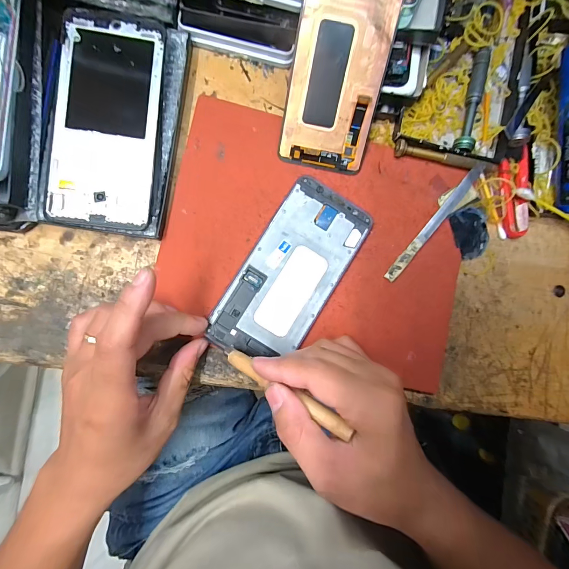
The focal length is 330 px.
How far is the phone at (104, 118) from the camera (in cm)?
24.3
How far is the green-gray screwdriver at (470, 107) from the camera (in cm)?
27.9
